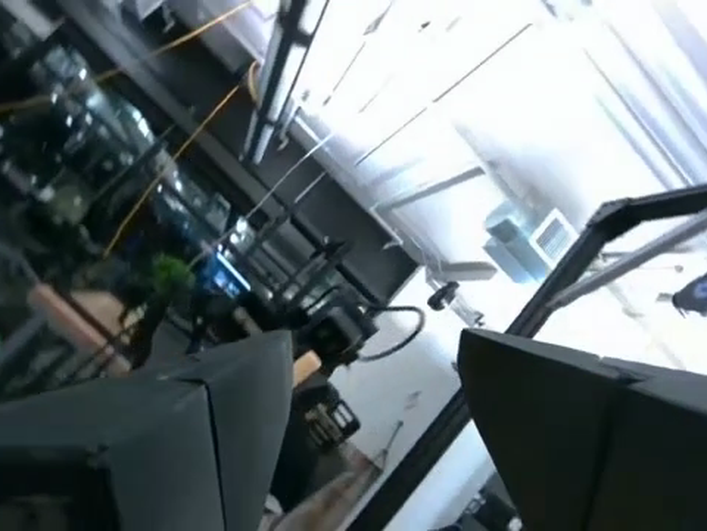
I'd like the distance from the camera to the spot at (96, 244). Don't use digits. Four hundred twenty centimetres
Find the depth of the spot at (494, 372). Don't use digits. Nine centimetres
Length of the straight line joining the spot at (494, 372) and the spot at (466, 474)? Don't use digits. Four hundred seventy-three centimetres
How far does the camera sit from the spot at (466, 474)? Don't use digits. Four hundred thirty-three centimetres
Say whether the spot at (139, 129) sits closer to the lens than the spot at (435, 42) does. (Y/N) N
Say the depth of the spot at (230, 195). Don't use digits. Four hundred seventy-six centimetres
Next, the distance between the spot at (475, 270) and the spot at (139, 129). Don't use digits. Three hundred forty-six centimetres
